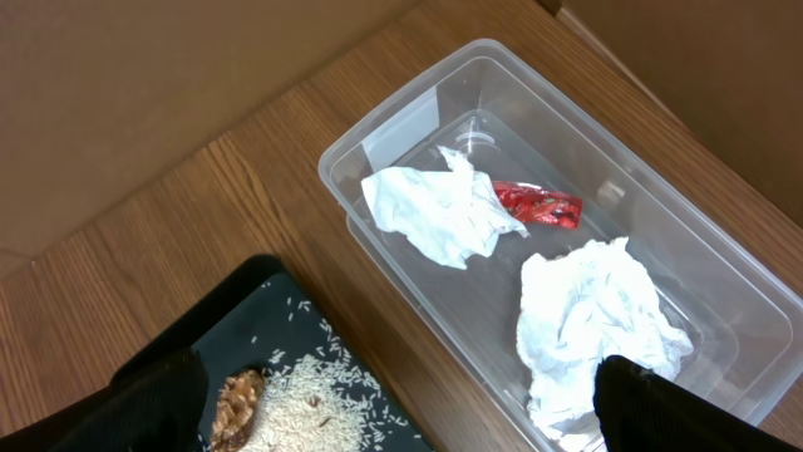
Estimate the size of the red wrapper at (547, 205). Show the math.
True span ≈ 7.3 cm
Edge pixels: (500, 199), (582, 211)
Span in the image = √((582 - 500)² + (211 - 199)²) = 83 px
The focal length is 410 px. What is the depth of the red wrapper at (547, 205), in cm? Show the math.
Depth = focal length × true span / span in the image = 410 × 7.3 / 83 = 36.1 cm
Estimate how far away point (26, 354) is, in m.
0.40
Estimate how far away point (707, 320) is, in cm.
34.4
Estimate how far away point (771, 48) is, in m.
0.33
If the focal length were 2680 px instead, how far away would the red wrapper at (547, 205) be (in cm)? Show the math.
Depth = focal length × true span / span in the image = 2680 × 7.3 / 83 = 235.7 cm
